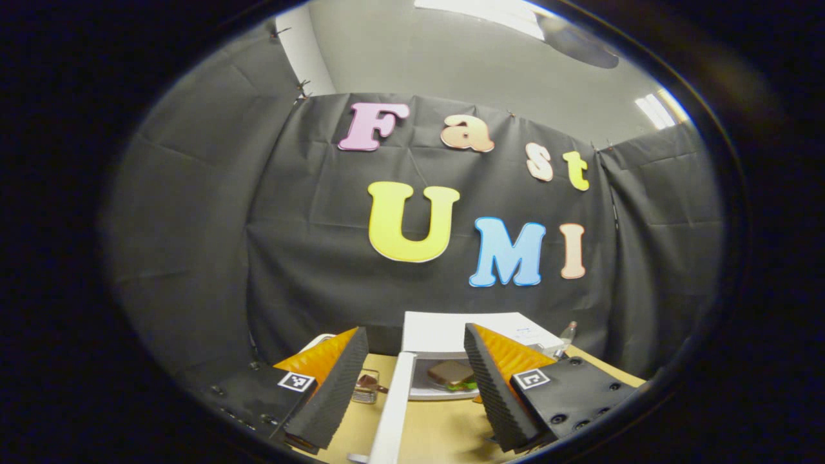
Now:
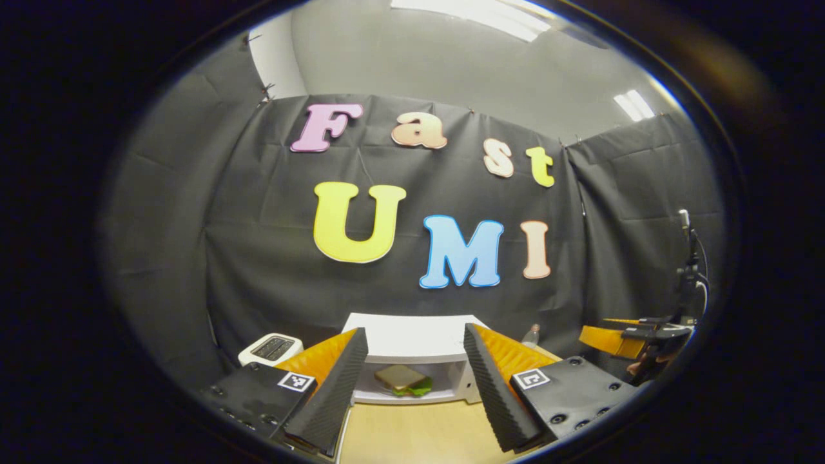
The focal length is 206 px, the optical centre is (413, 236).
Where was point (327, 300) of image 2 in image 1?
[381, 299]
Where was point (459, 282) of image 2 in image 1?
[504, 281]
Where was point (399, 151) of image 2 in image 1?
[450, 153]
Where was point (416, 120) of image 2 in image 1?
[463, 122]
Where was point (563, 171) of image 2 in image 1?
[596, 175]
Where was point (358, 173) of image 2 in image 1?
[411, 173]
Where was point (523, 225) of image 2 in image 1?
[562, 228]
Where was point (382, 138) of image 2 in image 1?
[432, 140]
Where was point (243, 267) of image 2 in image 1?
[290, 266]
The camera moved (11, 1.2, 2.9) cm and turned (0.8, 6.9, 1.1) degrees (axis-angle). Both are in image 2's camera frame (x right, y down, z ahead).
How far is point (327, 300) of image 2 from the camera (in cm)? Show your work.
Same point in image 1: (381, 299)
Lens distortion: too large to triangulate
Depth ≈ 65.4 cm
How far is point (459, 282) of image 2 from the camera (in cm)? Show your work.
Same point in image 1: (504, 281)
Lens distortion: too large to triangulate
Depth ≈ 78.5 cm
